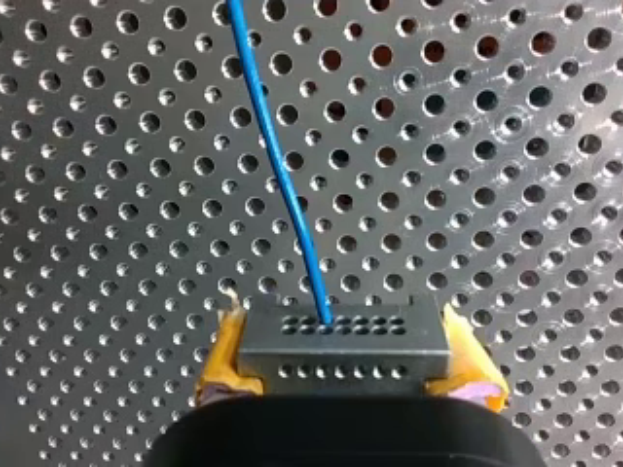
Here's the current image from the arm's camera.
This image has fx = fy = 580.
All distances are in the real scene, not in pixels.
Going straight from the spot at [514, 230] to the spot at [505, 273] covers 0.8 in.
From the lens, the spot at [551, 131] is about 9.2 in away.
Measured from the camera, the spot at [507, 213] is 9.9 in away.
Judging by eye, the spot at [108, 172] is 10.6 in from the camera.
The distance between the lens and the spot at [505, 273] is 10.3 in.
